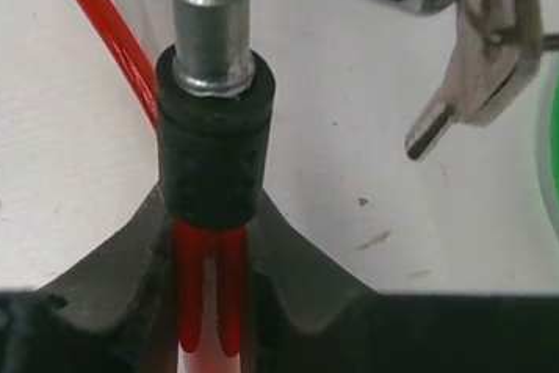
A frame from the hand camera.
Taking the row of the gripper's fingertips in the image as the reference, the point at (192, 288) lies below it.
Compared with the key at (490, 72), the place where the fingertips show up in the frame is lower.
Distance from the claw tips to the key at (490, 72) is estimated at 9.1 centimetres.
